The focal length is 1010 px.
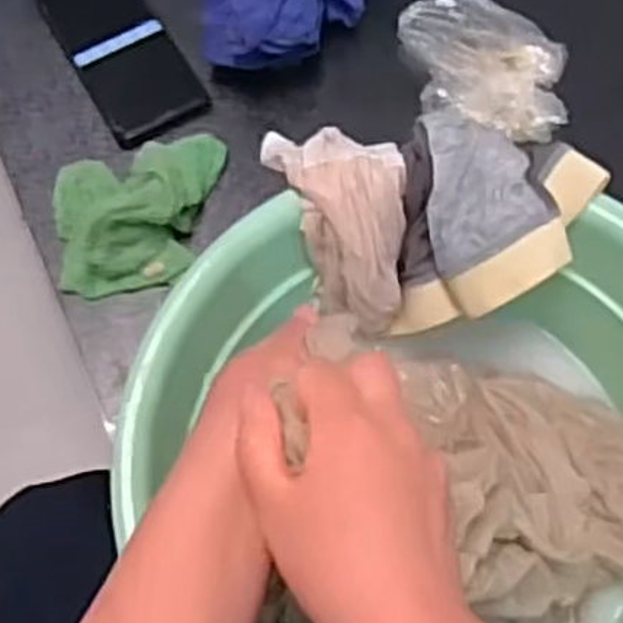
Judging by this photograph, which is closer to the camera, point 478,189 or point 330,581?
point 330,581

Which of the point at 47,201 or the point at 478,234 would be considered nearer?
the point at 478,234

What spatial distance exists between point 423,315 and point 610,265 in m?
0.117

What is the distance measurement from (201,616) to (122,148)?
44.8 cm

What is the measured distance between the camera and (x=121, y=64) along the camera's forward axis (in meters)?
0.774

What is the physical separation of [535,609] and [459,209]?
0.715ft

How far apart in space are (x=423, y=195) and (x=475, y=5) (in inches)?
9.87

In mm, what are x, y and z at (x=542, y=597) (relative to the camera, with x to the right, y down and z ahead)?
(116, 143, 508)

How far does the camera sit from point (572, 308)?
63.4 cm

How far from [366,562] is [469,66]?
49.4 cm

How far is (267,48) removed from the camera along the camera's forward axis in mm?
713

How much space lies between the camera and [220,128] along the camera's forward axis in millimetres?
754

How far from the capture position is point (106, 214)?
67.7cm

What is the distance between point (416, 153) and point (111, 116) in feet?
0.905

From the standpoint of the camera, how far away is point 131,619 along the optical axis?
36.9 centimetres

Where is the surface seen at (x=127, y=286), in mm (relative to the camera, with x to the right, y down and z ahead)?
(-128, -17, 705)

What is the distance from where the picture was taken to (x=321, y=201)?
1.888 ft

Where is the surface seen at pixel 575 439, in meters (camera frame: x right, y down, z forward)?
(0.159, 0.077, 0.606)

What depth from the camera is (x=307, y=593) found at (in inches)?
14.45

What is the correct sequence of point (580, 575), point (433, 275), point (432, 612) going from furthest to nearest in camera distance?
point (433, 275), point (580, 575), point (432, 612)

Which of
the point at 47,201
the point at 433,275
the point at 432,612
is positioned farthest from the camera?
the point at 47,201

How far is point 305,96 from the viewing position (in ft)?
2.524

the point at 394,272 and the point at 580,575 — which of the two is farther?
the point at 394,272
